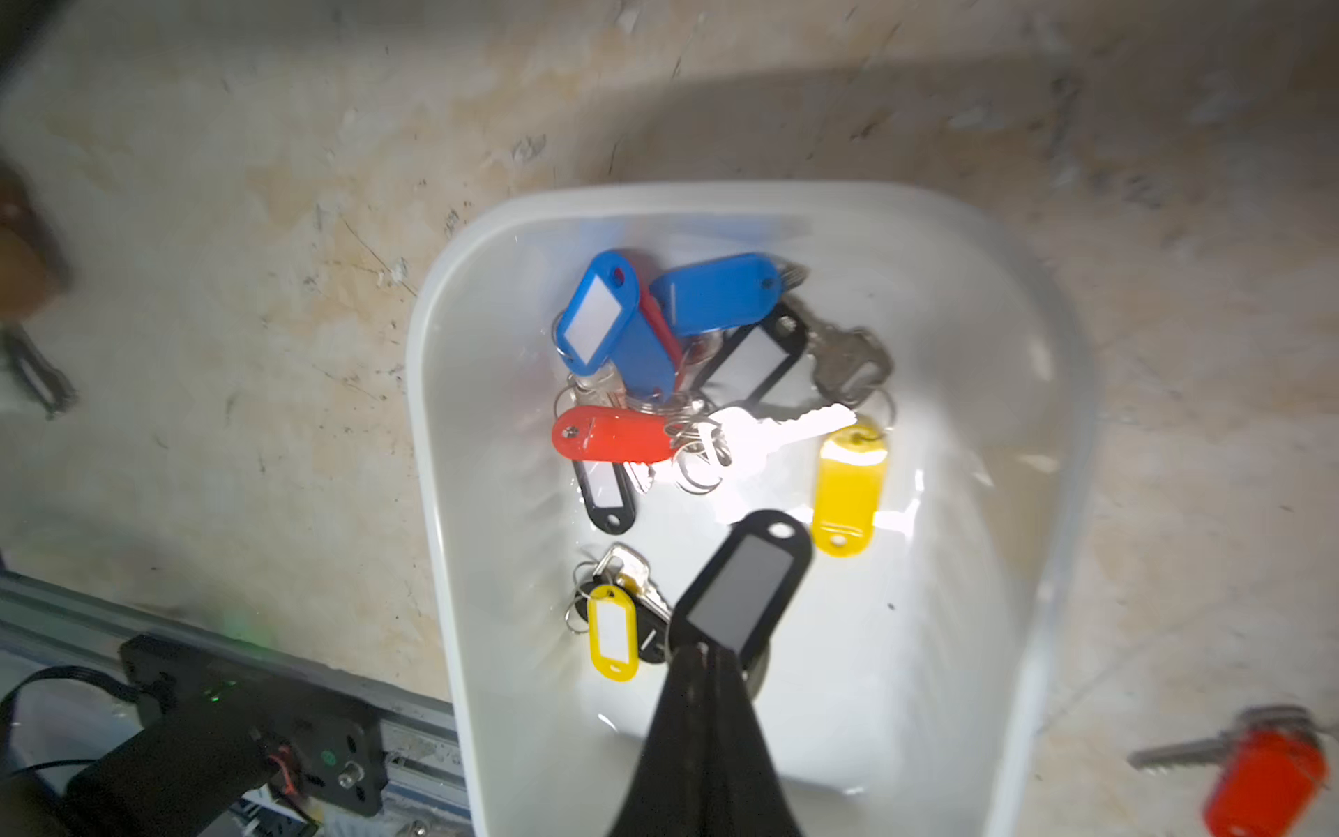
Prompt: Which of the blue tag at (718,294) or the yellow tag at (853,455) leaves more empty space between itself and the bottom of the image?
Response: The blue tag

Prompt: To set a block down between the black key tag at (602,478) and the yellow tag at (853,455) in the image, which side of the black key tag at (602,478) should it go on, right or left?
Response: Right

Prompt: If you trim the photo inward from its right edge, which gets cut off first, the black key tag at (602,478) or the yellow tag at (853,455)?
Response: The yellow tag

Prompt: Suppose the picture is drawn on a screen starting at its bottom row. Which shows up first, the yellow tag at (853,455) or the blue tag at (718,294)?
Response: The yellow tag

